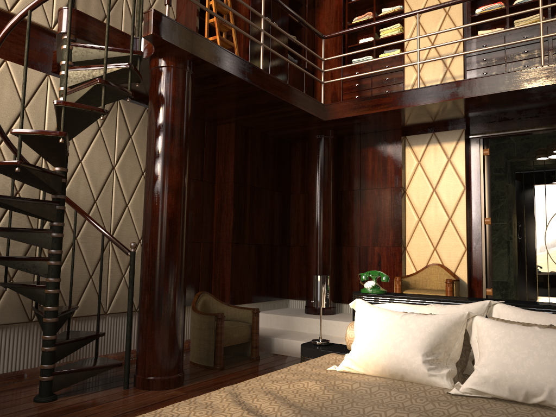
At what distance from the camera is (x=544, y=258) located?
5897 millimetres

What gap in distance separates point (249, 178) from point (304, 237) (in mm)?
1002

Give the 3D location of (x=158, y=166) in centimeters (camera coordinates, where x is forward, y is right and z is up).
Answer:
(321, -80, 28)

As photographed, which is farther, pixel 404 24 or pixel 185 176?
pixel 404 24

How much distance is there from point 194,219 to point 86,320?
4.56ft

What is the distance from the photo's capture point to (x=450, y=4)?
4.18m

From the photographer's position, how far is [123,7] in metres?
4.08

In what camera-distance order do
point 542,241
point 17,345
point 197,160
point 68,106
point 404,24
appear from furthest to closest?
point 542,241, point 404,24, point 197,160, point 17,345, point 68,106

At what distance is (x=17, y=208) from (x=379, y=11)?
14.9 feet

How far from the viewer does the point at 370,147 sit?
516 cm

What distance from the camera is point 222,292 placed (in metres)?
4.75

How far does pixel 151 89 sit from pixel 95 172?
909 millimetres

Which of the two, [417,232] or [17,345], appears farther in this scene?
[417,232]

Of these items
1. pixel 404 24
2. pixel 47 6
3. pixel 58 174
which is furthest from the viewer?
pixel 404 24

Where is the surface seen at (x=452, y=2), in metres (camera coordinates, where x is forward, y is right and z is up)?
(4.17, 1.51, 1.78)

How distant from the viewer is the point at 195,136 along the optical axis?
473 cm

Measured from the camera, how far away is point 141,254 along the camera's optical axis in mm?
3223

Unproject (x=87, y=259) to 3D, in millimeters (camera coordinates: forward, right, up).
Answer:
(3695, -1460, -390)

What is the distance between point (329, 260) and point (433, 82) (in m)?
2.11

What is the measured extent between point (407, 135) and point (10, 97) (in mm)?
3650

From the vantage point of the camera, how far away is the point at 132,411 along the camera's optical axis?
2649mm

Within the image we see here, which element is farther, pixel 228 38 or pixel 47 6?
pixel 228 38

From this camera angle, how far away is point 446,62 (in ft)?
16.0
